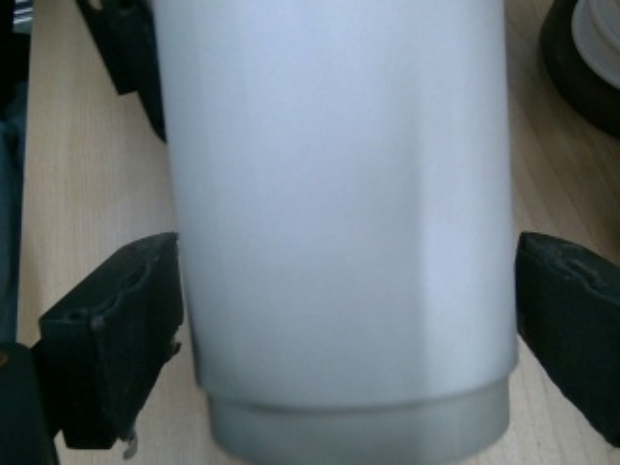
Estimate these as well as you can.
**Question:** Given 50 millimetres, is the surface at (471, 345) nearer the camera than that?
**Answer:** no

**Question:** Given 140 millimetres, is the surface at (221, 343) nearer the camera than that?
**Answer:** yes

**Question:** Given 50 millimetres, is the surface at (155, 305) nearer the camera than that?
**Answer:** no

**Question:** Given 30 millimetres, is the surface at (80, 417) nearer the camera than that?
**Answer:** no

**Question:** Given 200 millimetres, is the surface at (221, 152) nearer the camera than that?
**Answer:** yes

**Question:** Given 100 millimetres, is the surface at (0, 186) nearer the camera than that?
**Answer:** no

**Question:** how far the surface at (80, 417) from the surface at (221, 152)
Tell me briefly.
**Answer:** Just about 49 millimetres.

